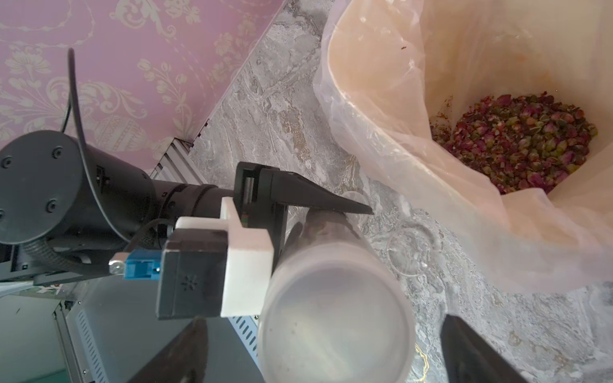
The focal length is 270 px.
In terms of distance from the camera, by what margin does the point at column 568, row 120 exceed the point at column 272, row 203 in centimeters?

9.7

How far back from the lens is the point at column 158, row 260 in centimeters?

12.6

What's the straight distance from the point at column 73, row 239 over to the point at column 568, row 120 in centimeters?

46.5

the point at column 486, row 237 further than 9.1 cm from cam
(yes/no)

yes

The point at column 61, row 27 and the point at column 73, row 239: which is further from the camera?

point at column 61, row 27

